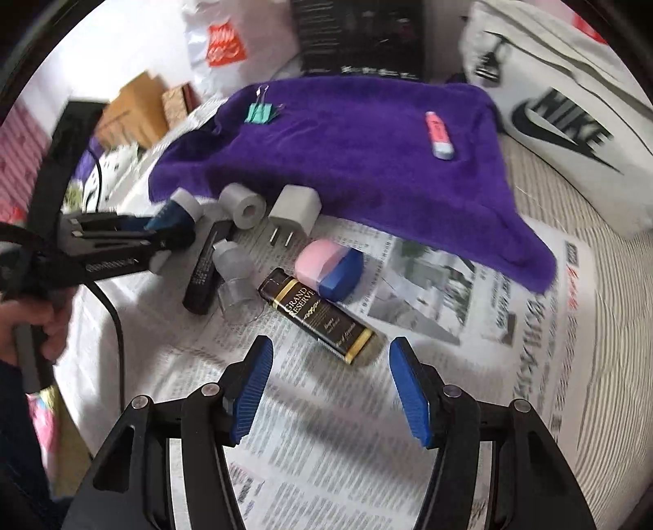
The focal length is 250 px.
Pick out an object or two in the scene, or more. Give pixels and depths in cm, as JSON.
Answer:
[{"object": "lighter", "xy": [316, 316], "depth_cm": 14.2}]

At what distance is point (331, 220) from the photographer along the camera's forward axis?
18.4cm

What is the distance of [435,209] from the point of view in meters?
0.14

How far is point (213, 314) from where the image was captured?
160mm

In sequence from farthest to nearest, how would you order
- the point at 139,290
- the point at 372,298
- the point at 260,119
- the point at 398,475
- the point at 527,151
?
the point at 260,119, the point at 527,151, the point at 139,290, the point at 372,298, the point at 398,475

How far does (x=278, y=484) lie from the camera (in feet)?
0.34

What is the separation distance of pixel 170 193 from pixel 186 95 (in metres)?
0.64

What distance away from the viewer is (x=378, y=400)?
0.12 m

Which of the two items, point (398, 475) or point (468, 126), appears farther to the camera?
point (468, 126)

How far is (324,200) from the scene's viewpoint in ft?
0.57

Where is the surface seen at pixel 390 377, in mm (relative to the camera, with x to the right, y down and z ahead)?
(33, 56, 129)

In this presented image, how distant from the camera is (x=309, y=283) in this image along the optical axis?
148mm

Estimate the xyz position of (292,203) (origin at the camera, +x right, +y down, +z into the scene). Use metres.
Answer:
(-0.027, -0.050, 0.164)

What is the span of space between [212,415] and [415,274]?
0.14 m

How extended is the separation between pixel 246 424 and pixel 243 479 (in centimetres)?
8.1

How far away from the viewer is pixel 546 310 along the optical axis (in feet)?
0.41

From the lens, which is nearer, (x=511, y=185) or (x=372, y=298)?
(x=372, y=298)

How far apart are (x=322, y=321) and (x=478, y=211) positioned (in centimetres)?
11.2
